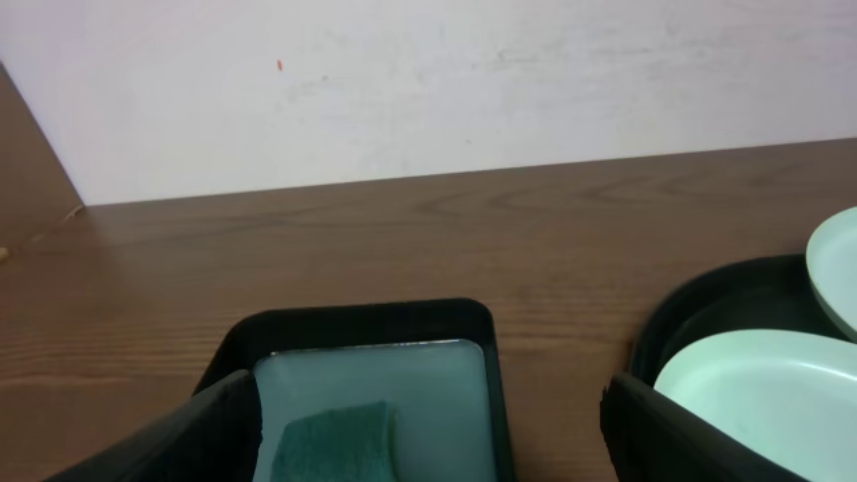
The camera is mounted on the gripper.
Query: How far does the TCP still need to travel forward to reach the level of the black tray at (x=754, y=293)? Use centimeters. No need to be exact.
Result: 22 centimeters.
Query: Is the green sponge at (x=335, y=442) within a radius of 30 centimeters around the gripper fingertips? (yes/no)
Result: Yes.
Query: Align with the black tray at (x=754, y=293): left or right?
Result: Right.
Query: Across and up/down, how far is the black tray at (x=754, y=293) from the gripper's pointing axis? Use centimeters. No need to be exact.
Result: 25 centimeters right, 11 centimeters down.
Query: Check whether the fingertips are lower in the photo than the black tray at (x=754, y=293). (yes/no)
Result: Yes.
